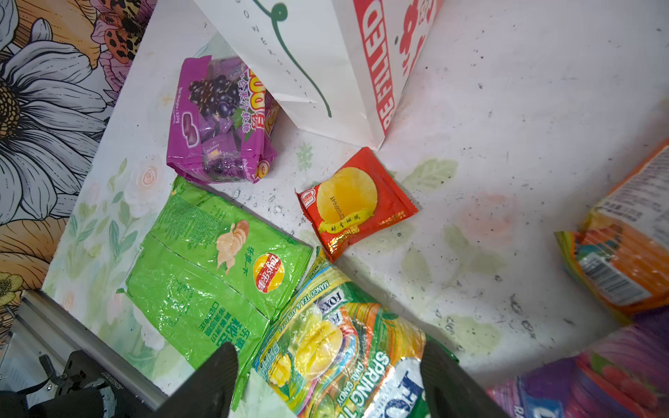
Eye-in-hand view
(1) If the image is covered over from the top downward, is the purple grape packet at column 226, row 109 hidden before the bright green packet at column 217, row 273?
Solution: Yes
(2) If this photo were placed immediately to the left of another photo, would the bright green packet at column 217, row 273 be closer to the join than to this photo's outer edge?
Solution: No
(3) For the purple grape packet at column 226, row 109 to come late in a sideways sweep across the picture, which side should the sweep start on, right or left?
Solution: Right
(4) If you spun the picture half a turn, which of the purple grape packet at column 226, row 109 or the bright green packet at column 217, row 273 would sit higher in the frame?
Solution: The bright green packet
